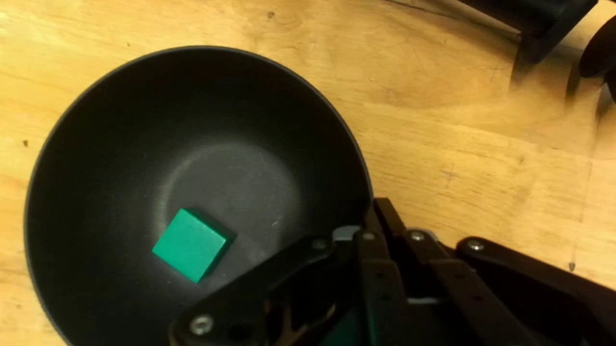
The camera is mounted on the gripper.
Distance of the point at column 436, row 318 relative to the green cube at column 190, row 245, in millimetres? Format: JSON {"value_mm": 154}
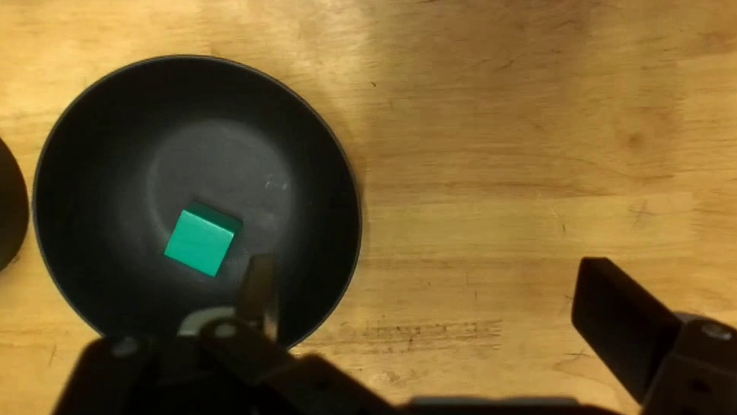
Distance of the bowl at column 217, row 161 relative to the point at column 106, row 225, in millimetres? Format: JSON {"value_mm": 76}
